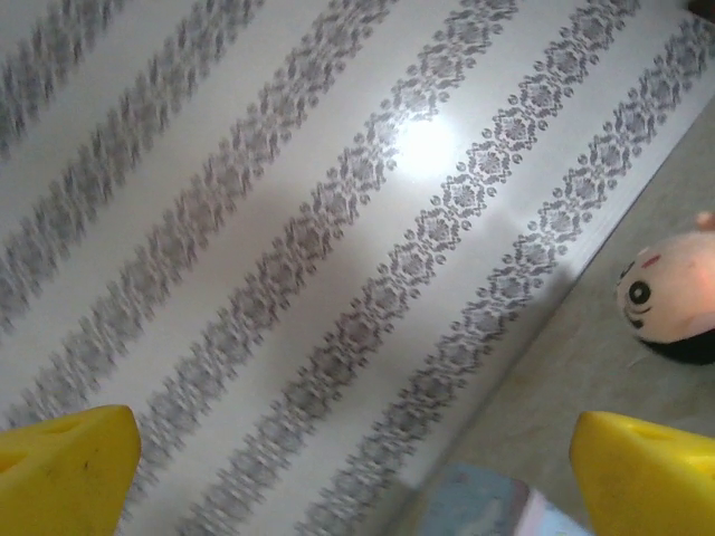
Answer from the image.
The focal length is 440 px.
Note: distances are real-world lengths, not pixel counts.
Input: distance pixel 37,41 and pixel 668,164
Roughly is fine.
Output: The vector from pixel 37,41 to pixel 668,164 has a length of 866 mm.
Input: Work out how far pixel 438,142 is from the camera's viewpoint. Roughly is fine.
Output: In this image, the depth of pixel 438,142 is roughly 604 mm.
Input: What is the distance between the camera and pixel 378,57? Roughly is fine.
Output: The range from the camera to pixel 378,57 is 591 mm.
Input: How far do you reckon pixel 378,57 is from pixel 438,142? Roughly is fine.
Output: The real-world distance between pixel 378,57 and pixel 438,142 is approximately 140 mm.
